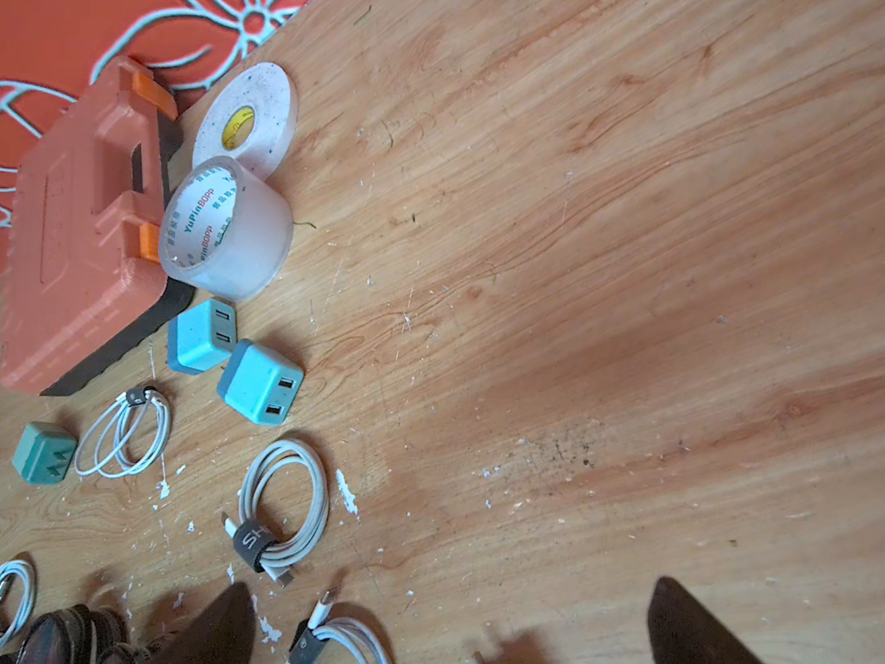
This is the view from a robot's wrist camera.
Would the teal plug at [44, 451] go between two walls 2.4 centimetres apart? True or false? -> False.
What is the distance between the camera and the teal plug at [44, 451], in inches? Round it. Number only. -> 16
